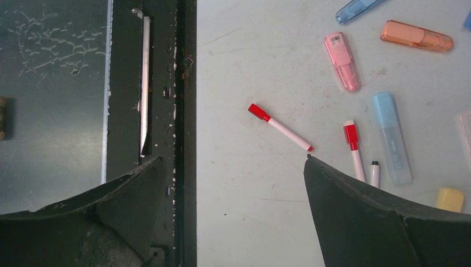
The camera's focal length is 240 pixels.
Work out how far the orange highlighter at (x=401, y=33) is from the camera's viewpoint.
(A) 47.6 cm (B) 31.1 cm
B
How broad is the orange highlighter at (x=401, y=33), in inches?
1.0 in
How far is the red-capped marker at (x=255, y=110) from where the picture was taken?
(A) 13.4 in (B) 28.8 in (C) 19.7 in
A
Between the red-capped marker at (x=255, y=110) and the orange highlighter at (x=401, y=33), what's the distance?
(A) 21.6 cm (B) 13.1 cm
A
